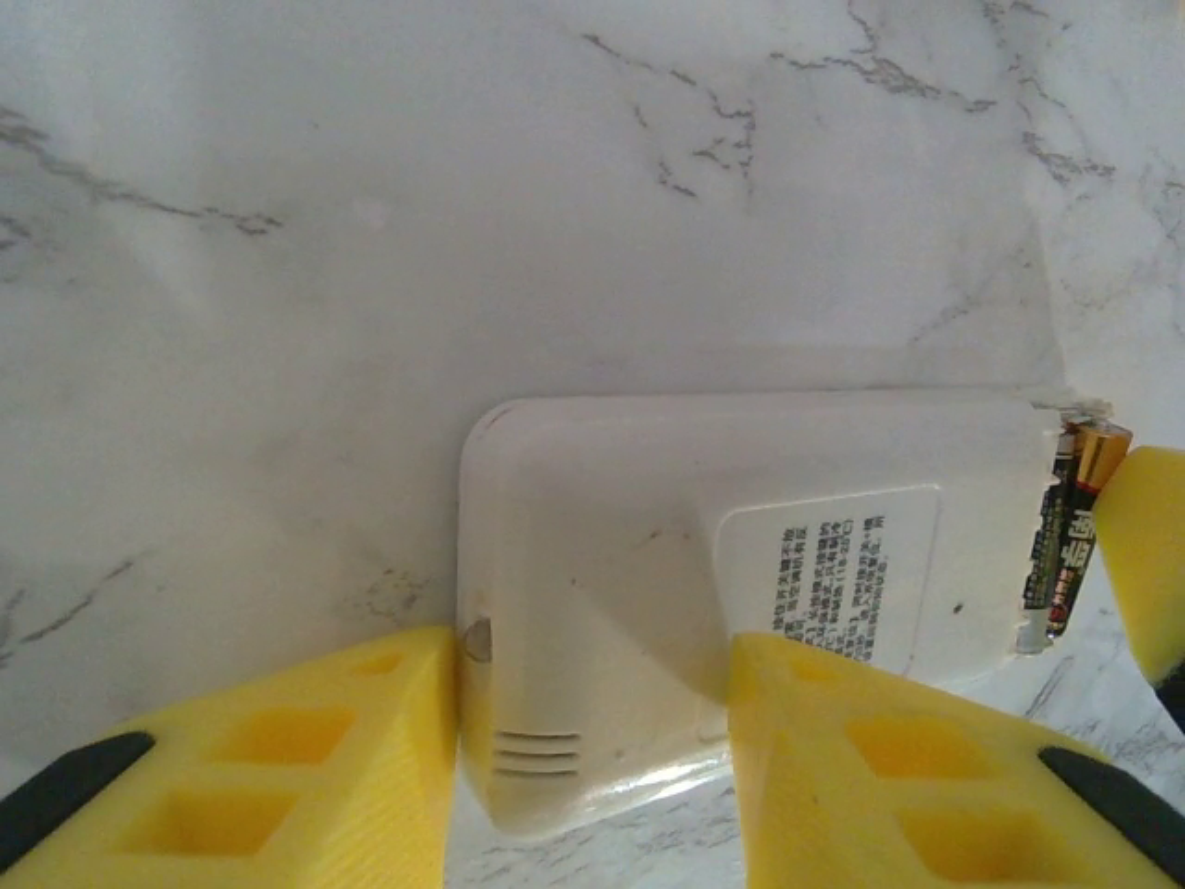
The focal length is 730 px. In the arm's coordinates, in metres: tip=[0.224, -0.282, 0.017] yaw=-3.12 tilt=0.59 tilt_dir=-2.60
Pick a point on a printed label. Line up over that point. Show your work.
Printed label: pixel (832, 580)
Going straight down, the gripper lands at: (597, 667)
Error right in the image ≈ 0.029 m
Error up in the image ≈ 0.010 m
Image right, in the arm's axes = (cos(yaw), sin(yaw)) = (cos(-3.12), sin(-3.12)) = (-1.000, -0.022)
Image up, in the arm's axes = (-sin(yaw), cos(yaw)) = (0.022, -1.000)
Move = error right × image right + error up × image up = 0.029 × (-1.000, -0.022) + 0.010 × (0.022, -1.000) = (-0.029, -0.011) m
New position = tip + move = (0.224, -0.282) + (-0.029, -0.011) = (0.195, -0.293) m
Length of the move = √((-0.029)² + (-0.011)²) = 0.031 m
Lined up already (within 0.02 m)? 0.031 ≥ 0.02, so no
